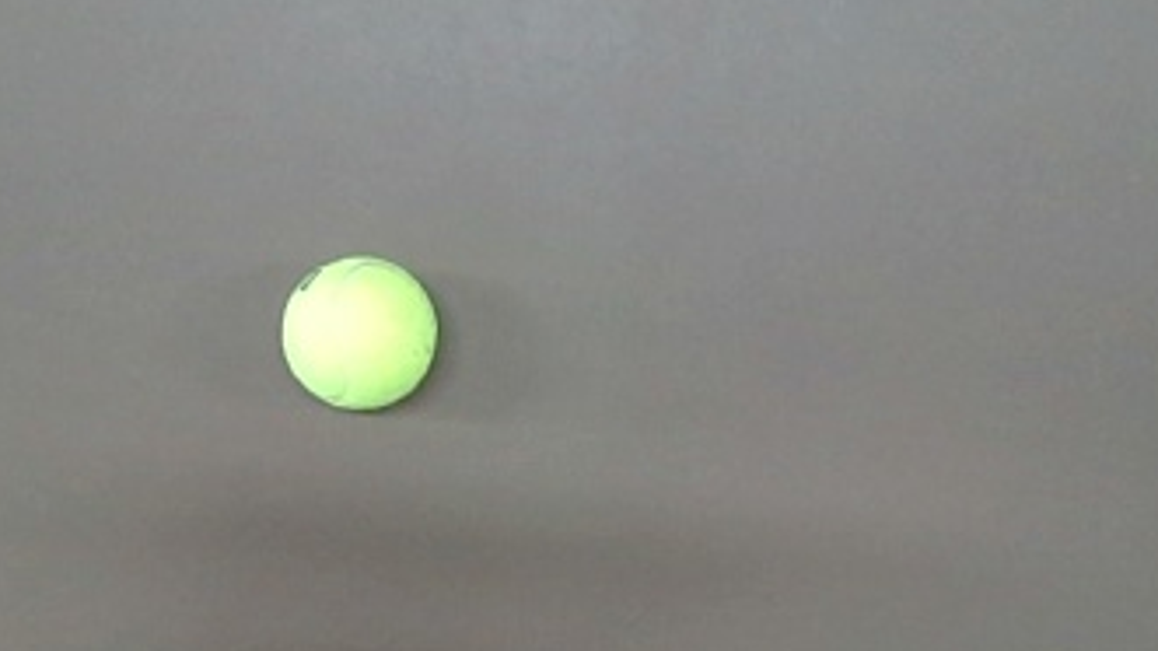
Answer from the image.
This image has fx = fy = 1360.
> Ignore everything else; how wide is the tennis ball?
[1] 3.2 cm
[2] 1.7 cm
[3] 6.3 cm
[3] 6.3 cm
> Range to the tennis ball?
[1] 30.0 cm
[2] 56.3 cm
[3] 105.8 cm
[2] 56.3 cm
